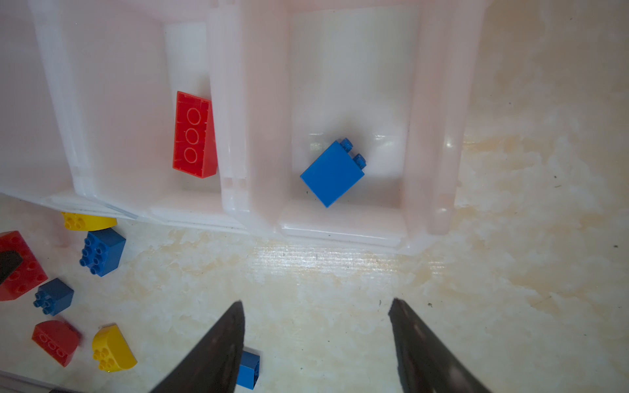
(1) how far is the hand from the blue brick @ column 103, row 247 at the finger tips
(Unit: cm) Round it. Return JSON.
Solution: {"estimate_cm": 30}
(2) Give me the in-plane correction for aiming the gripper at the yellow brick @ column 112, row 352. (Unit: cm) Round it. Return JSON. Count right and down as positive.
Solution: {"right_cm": -28, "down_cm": 24}
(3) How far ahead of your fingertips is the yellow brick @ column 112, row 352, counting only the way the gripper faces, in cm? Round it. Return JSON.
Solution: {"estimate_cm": 12}
